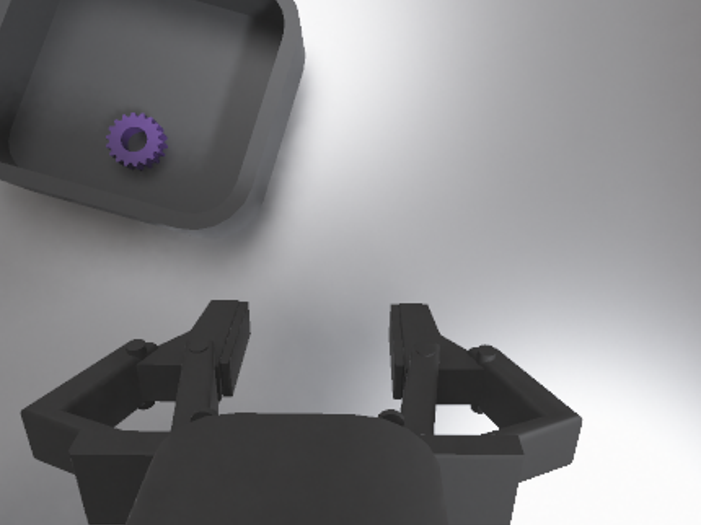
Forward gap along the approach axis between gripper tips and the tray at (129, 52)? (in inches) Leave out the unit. 6.0
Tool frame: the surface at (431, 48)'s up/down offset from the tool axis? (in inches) up by 1.9
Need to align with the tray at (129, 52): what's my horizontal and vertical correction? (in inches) left by 4.0 / up by 1.9
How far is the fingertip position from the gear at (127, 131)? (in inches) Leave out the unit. 6.2
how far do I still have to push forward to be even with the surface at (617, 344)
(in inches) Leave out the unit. 3.3
